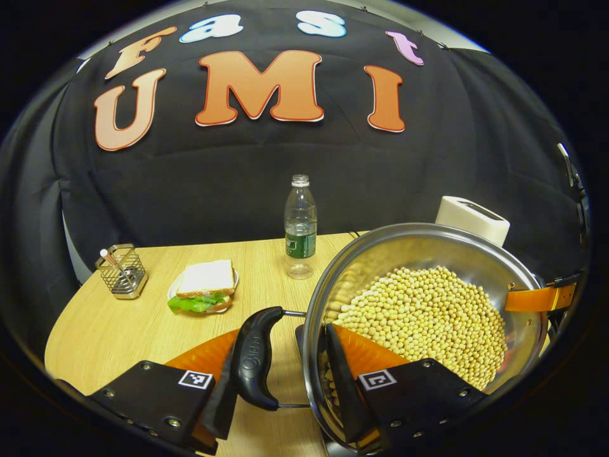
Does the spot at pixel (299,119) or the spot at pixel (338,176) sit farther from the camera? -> spot at pixel (338,176)
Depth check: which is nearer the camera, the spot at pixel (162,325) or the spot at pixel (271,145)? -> spot at pixel (162,325)
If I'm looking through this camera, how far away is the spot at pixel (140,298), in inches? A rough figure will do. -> 10
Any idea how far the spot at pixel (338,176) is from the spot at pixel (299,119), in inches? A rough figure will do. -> 8
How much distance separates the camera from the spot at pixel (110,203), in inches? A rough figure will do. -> 15
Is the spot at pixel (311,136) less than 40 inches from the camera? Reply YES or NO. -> YES
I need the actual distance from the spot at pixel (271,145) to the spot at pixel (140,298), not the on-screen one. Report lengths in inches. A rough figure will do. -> 18
